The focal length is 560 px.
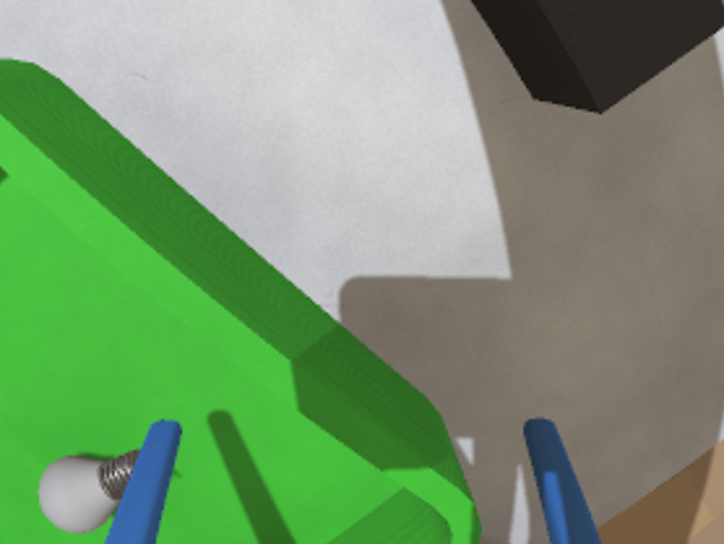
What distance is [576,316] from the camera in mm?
152

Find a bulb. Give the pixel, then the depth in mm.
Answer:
(84, 490), 130 mm

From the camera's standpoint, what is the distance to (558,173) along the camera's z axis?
0.136m

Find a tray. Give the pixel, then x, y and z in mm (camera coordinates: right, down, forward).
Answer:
(58, 355), at (-83, 22, 135)

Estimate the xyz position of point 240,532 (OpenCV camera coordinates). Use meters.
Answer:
(-0.039, 0.084, 0.165)

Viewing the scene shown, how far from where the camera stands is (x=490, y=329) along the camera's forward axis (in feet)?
0.492

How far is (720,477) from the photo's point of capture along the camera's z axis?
194 millimetres

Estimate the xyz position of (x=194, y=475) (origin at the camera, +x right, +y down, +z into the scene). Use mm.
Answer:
(-50, 61, 154)

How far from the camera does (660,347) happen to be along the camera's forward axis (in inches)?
6.30

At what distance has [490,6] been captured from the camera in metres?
0.110

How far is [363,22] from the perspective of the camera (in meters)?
0.118

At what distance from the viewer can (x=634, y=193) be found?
0.140 m
